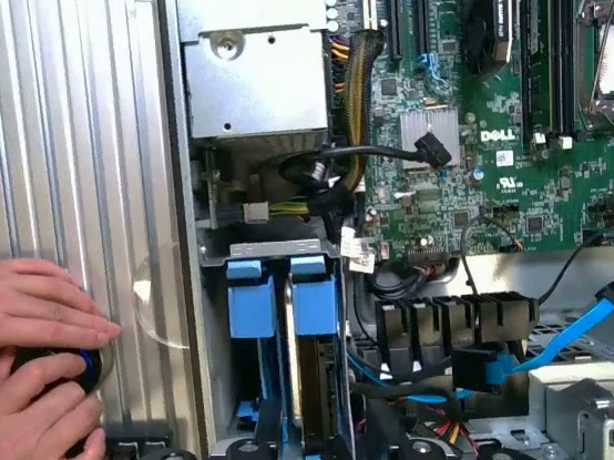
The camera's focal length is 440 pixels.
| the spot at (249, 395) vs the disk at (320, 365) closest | the disk at (320, 365) |
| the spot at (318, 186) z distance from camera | 35 cm |
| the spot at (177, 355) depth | 39 cm |
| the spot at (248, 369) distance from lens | 28 cm |
